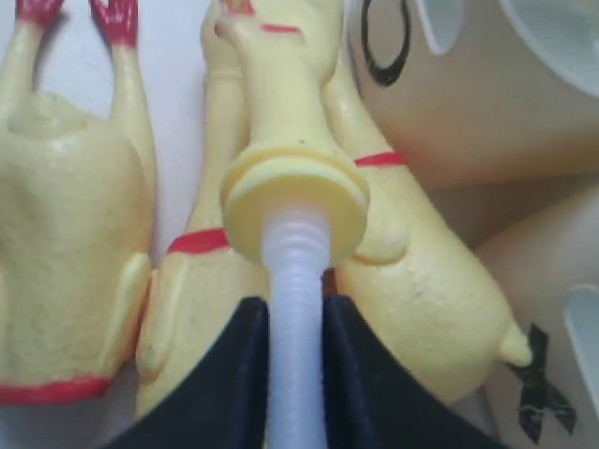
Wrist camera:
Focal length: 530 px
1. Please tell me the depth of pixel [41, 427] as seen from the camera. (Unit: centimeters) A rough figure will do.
approx. 25 cm
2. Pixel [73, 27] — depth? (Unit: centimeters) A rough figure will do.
approx. 30 cm
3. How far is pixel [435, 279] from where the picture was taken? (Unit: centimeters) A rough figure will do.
approx. 25 cm
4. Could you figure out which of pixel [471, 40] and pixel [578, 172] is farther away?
pixel [578, 172]
